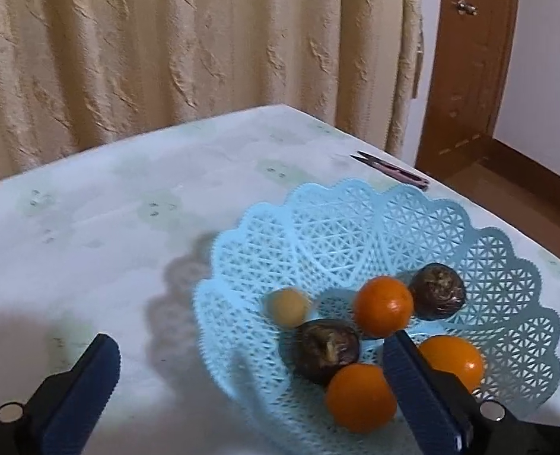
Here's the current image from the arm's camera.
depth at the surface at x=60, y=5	425 mm
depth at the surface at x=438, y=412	72 mm
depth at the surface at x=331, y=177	386 mm
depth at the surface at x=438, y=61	1294 mm
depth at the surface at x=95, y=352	89 mm
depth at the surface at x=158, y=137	428 mm
